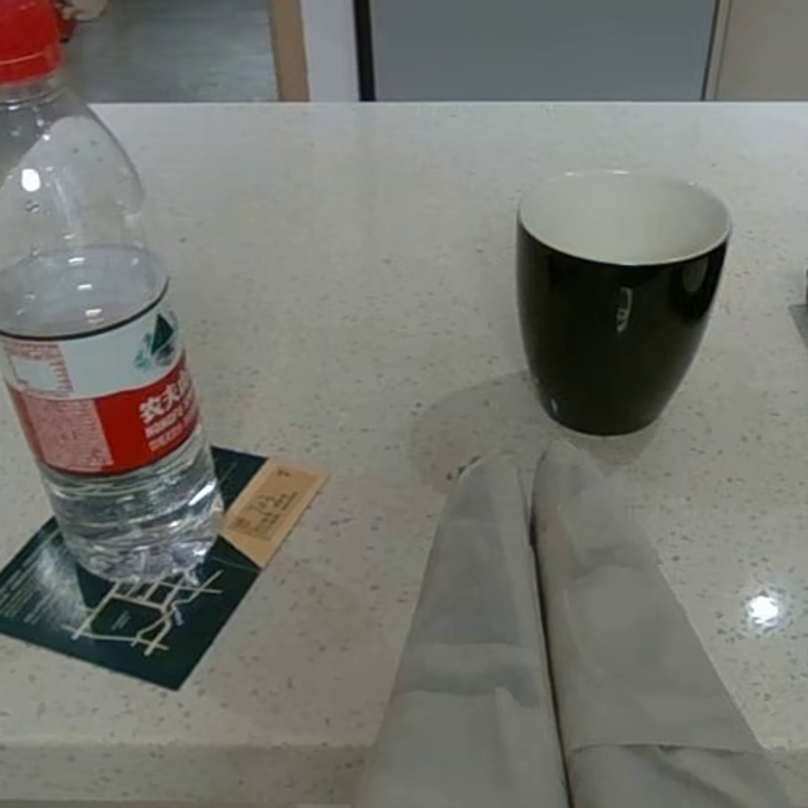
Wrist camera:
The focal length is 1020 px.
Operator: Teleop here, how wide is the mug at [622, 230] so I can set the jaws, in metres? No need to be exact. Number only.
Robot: 0.08
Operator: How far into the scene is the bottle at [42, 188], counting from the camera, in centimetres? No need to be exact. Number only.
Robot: 30
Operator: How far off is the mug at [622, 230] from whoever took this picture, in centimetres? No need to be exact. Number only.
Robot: 47
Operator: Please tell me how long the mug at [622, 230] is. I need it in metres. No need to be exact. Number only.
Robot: 0.12
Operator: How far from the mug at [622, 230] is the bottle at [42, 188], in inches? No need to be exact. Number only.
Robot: 11
